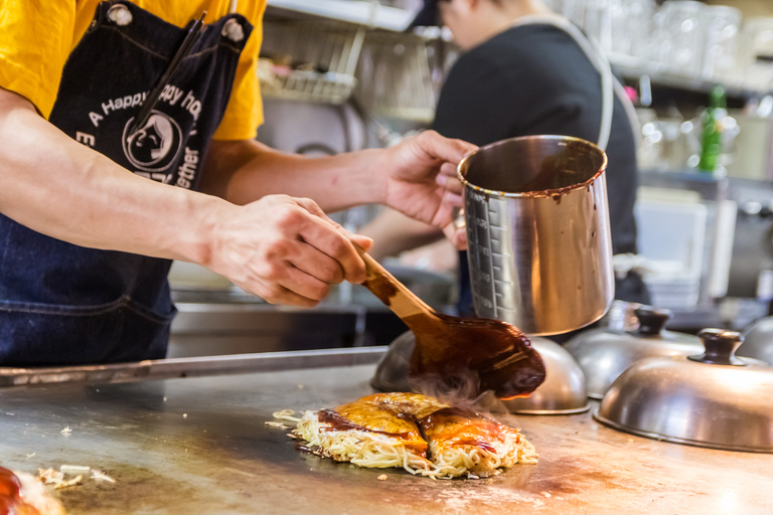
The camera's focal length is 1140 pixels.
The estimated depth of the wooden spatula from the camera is 1.12 metres.
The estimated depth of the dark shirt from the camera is 1.53 metres.
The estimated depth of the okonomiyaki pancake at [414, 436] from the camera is 1.02 metres.
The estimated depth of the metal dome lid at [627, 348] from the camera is 1.25 metres.
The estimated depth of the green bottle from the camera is 2.83 metres.
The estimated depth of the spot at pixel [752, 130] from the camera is 2.97 metres.
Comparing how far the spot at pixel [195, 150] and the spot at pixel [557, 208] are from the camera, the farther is the spot at pixel [195, 150].
